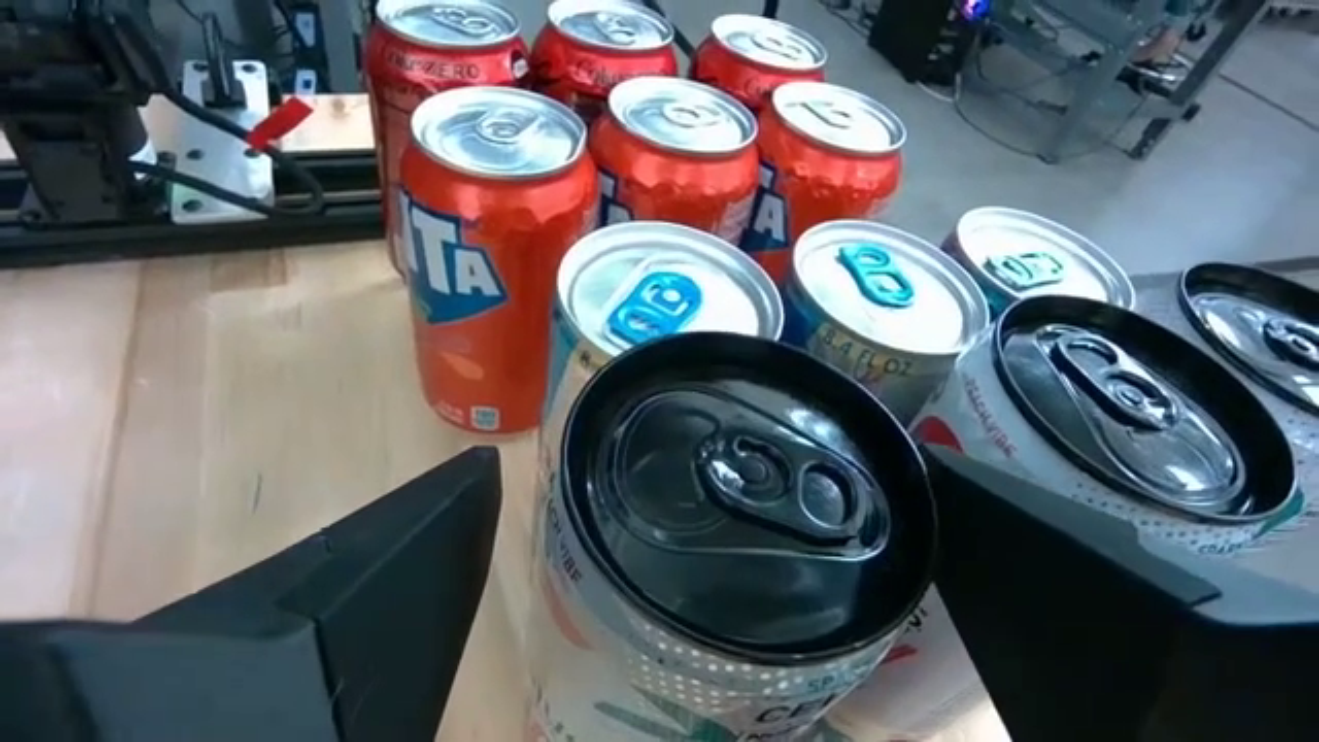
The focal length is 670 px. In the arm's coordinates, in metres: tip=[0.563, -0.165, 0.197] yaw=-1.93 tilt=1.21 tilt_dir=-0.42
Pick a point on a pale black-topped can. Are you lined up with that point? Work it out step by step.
Pale black-topped can: at (745, 485)
Where the gripper would land if lowered vertically: (717, 477)
Error right in the picture ~ 0.001 m
Error up in the picture ~ -0.010 m
Picture right, in the arm's axes = (cos(yaw), sin(yaw)) = (cos(-1.93), sin(-1.93)) = (-0.352, -0.936)
Picture up, in the arm's axes = (-sin(yaw), cos(yaw)) = (0.936, -0.352)
Move = error right * picture right + error up * picture up = 0.001 * (-0.352, -0.936) + (-0.010) * (0.936, -0.352) = (-0.010, 0.003) m
Goal = tip + move = (0.563, -0.165) + (-0.010, 0.003) = (0.553, -0.162) m
Distance to move = sqrt((-0.010)**2 + 0.003**2) = 0.010 m
Lined up (within 0.02 m)? 0.010 < 0.02, so yes
